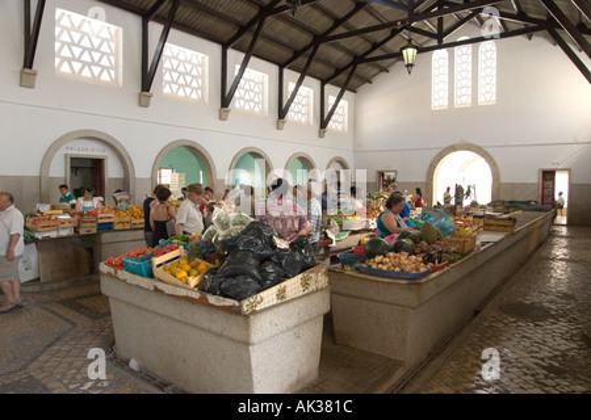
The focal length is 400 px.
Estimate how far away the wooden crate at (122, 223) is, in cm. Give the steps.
Opposite edges: (112, 223), (130, 223)
Real size ≈ 31.9 cm
Size in pixels = 130 - 112 = 18 px
Depth = focal length · real size / size in pixels = 400 · 31.9 / 18 = 708.9 cm
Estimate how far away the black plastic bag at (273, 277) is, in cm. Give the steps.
Opposite edges: (268, 260), (268, 288)
Real size ≈ 18.6 cm
Size in pixels = 288 - 260 = 28 px
Depth = focal length · real size / size in pixels = 400 · 18.6 / 28 = 265.7 cm
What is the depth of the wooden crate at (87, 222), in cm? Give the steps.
Opposite edges: (77, 221), (97, 221)
Real size ≈ 32.2 cm
Size in pixels = 97 - 77 = 20 px
Depth = focal length · real size / size in pixels = 400 · 32.2 / 20 = 644.0 cm
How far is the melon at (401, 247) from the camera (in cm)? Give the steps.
Opposite edges: (392, 247), (413, 247)
Real size ≈ 19.6 cm
Size in pixels = 413 - 392 = 21 px
Depth = focal length · real size / size in pixels = 400 · 19.6 / 21 = 373.3 cm
